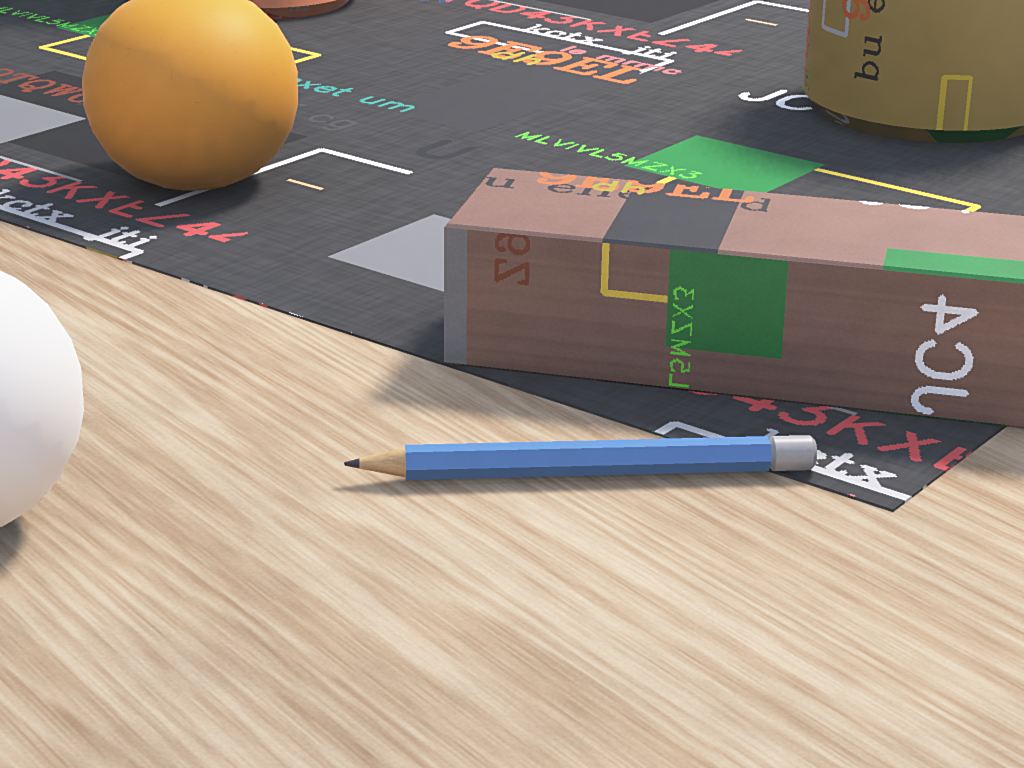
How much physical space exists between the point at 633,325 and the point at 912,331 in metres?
0.065

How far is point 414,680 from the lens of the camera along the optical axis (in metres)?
0.374

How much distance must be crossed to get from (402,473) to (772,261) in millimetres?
100

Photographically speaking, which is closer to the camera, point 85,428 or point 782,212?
point 85,428

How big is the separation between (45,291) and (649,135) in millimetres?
222

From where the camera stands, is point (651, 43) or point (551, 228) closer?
point (551, 228)

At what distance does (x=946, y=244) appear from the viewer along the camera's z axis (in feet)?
1.578

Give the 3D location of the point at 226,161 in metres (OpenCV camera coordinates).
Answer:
(-0.083, -0.064, 0.599)

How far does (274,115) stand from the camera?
23.67 inches

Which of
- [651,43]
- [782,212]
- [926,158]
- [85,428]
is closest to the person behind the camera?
[85,428]

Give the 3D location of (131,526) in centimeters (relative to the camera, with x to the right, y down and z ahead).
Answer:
(-7.8, 2.9, 42.6)

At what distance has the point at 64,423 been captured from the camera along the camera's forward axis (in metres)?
0.406

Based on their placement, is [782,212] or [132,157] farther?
[132,157]

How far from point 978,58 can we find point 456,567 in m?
0.326

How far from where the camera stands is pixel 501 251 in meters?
0.488

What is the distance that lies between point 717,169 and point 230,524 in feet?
0.883

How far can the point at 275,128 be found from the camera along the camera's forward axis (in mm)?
604

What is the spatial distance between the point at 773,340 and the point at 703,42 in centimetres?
33.3

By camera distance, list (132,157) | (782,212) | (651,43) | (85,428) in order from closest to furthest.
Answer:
(85,428), (782,212), (132,157), (651,43)

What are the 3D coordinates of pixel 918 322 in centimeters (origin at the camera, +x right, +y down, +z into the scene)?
(9.2, -1.4, 47.0)

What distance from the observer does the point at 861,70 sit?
0.673m

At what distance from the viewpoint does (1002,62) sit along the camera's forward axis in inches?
26.05

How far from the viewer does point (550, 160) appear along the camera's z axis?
653mm
